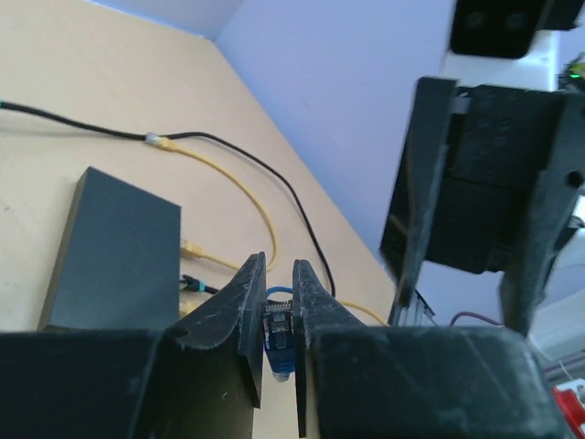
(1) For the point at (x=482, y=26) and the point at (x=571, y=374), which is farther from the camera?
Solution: the point at (x=571, y=374)
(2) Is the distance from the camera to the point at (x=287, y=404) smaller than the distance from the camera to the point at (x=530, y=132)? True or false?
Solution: false
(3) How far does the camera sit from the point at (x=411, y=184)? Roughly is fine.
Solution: ~17 cm
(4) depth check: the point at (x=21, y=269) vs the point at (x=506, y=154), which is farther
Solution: the point at (x=21, y=269)
